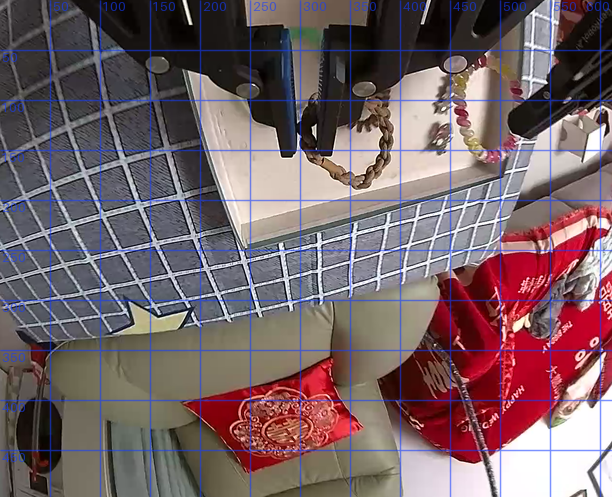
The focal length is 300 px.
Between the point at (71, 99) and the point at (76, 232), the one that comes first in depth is the point at (71, 99).
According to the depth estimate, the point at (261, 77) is 0.071 meters from the camera.
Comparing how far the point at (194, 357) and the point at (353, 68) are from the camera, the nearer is the point at (353, 68).
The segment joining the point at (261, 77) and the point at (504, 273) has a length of 1.027 meters.
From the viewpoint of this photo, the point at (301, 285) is 0.347 meters away.
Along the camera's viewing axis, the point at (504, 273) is 0.832 meters out.
